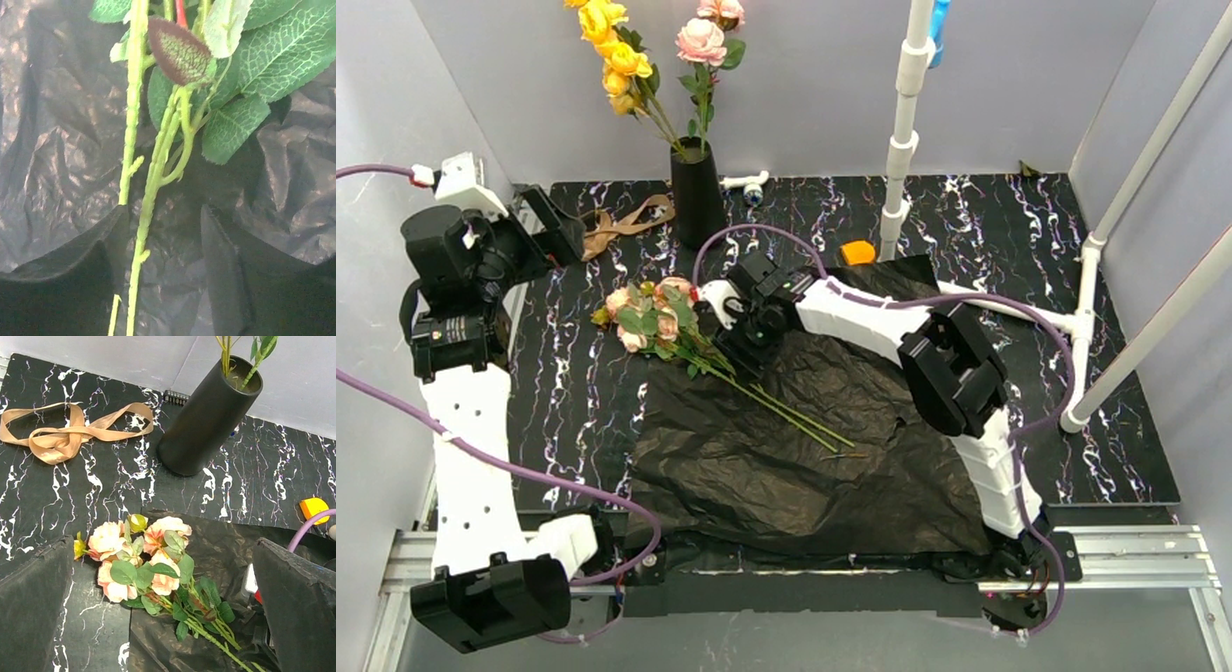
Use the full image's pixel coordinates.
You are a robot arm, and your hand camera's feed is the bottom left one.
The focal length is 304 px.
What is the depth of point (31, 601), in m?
0.103
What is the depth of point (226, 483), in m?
0.603
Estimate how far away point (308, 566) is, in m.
0.103
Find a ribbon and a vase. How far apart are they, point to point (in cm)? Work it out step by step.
Ribbon: pixel (50, 441), depth ≈ 49.8 cm
Vase: pixel (201, 427), depth ≈ 46.1 cm
Difference across the image ≈ 24.5 cm
Depth difference = 49.8 − 46.1 = 3.7 cm
Straight-line distance = √(difference across the image² + depth difference²) = √(24.5² + 3.7²) = 24.8 cm
